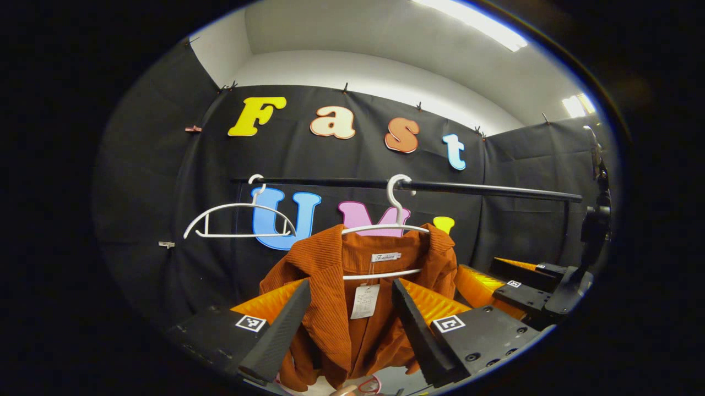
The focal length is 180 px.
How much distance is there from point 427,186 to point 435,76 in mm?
2185

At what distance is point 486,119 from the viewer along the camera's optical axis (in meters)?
1.30

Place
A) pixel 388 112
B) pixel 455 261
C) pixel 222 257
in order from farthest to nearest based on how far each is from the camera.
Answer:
pixel 388 112 → pixel 222 257 → pixel 455 261

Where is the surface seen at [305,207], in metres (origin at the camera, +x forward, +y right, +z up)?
(0.742, -0.197, -0.035)

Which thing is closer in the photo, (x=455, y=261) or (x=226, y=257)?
(x=455, y=261)

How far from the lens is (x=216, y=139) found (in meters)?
0.71

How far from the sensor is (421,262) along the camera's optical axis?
30.5 centimetres

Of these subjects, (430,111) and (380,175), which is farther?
(430,111)

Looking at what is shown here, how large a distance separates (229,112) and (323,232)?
1.05m

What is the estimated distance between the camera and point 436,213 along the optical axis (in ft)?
2.65

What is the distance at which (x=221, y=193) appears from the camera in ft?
2.27

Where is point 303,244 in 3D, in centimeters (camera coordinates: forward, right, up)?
(23.1, -6.7, -7.0)

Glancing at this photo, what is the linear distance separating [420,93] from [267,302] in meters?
1.86

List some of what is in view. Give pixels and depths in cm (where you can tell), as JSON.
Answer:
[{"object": "rust-orange corduroy jacket", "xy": [336, 308], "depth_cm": 18.9}, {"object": "empty white hanger", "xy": [237, 216]}, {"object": "black rail", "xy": [473, 188], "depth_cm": 22.7}]

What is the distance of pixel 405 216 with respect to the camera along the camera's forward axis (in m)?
0.79

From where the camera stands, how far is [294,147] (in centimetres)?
76.4

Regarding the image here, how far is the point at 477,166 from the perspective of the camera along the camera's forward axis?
34.21 inches

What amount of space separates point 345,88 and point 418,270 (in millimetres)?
1088
